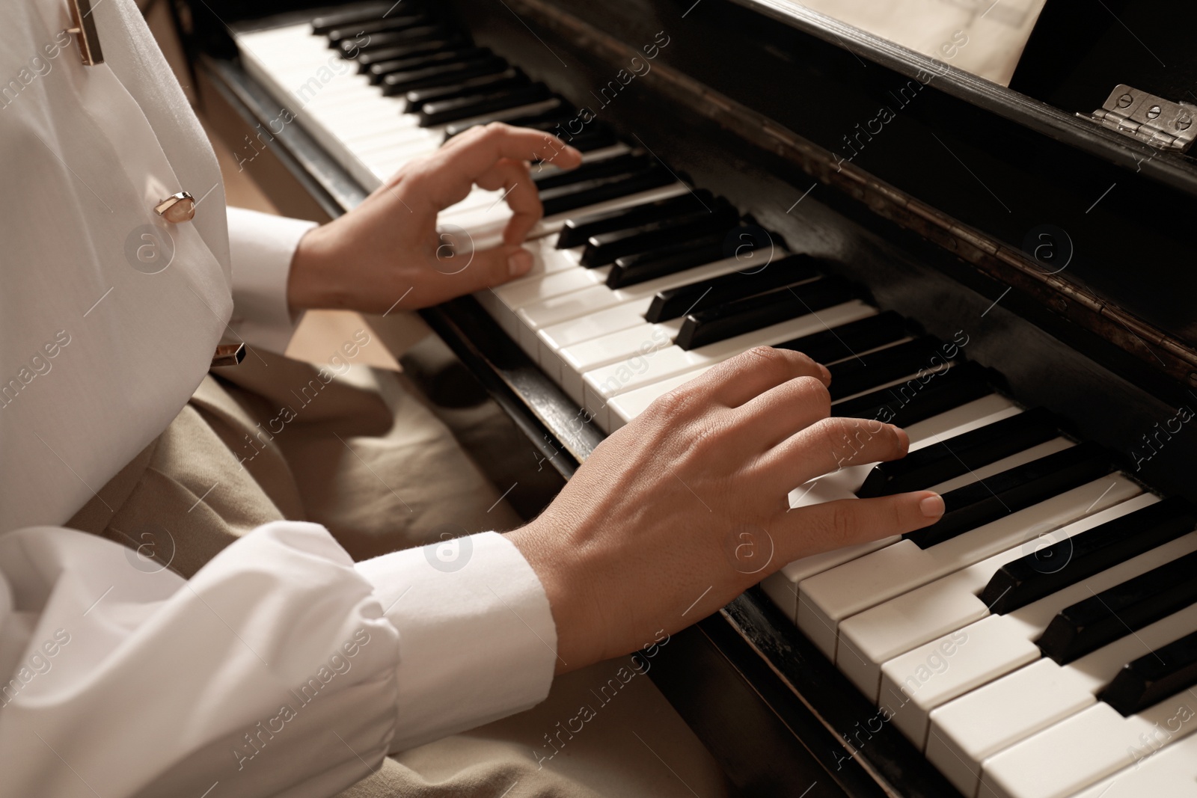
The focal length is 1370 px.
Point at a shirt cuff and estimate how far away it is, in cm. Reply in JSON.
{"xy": [464, 633], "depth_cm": 50.4}
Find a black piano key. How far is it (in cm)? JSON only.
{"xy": [1015, 492], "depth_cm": 51.8}
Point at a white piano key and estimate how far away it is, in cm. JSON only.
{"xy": [937, 558], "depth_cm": 50.2}
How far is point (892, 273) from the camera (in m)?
0.615
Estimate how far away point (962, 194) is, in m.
0.558
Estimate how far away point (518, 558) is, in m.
0.520
